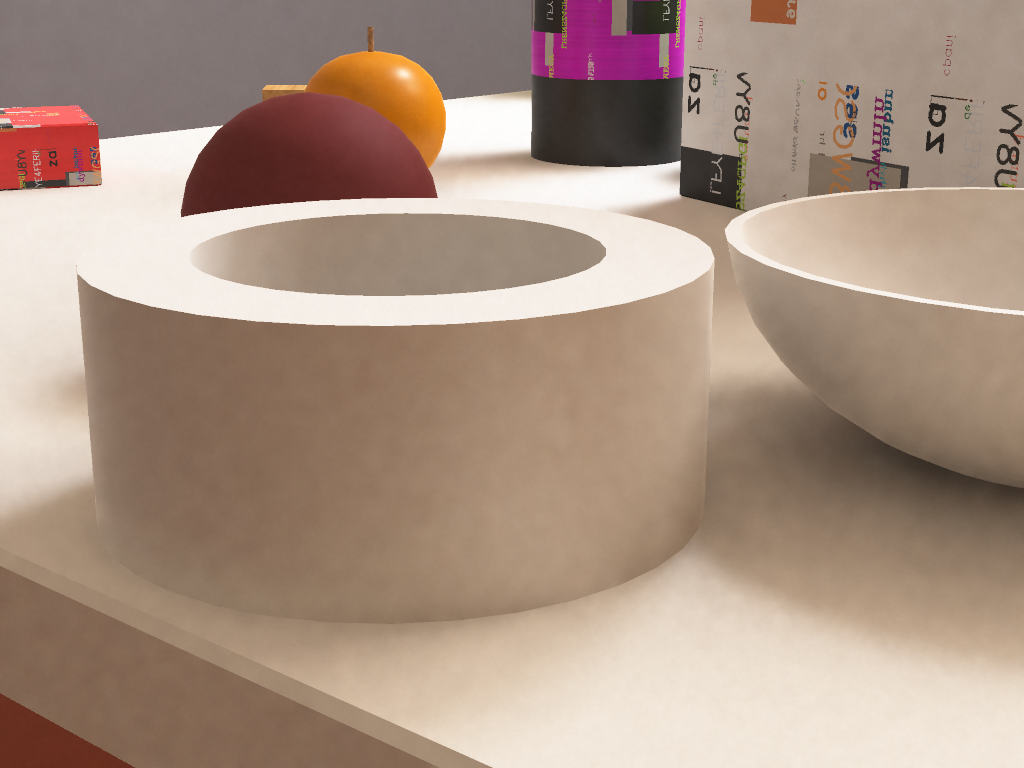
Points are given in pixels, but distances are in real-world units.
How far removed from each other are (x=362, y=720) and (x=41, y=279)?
30.4 cm

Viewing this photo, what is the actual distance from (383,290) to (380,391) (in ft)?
0.312

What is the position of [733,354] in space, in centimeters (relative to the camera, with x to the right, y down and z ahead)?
(5.7, -0.8, 39.1)

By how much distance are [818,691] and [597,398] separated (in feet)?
0.184

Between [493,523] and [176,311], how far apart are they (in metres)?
0.059

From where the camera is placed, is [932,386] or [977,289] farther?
[977,289]

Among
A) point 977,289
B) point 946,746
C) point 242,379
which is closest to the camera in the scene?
point 946,746

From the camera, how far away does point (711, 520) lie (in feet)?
0.916

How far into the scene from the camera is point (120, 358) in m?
0.244

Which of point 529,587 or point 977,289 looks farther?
point 977,289

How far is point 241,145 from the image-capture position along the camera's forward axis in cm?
36.2

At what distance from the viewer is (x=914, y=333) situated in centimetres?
26.1

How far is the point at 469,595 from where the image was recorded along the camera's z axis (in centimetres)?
23.7

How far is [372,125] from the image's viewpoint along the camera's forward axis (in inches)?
14.54

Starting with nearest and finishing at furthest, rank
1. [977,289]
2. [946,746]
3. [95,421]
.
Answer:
1. [946,746]
2. [95,421]
3. [977,289]

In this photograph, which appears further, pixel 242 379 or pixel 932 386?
pixel 932 386

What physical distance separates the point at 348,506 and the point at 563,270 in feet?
0.291

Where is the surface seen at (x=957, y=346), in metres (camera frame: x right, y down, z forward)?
(0.076, -0.006, 0.257)

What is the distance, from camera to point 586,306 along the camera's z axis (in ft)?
0.772

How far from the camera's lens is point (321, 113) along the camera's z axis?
1.198ft

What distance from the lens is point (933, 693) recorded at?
215 millimetres

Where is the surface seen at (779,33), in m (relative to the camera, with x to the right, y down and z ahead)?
(0.099, -0.130, 0.562)

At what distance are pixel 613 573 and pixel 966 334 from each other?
72 millimetres
